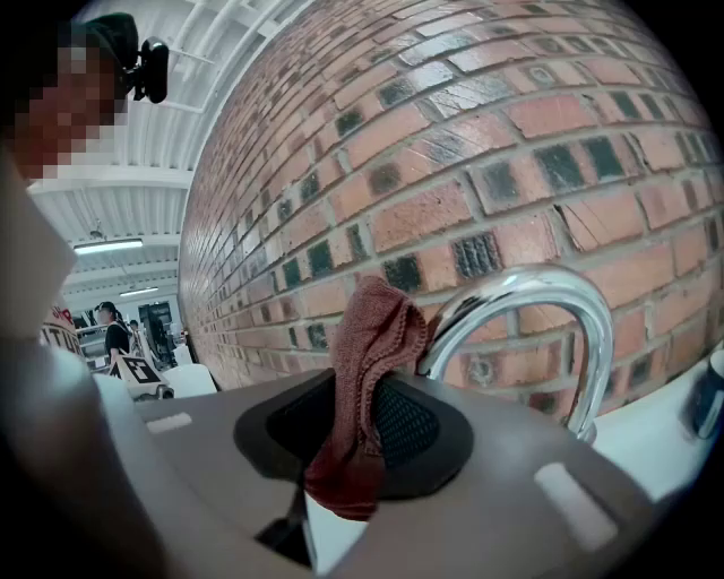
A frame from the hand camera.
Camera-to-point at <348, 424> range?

8.8 cm

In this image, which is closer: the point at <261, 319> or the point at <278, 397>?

the point at <278, 397>

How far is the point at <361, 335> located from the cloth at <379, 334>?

1.0 cm

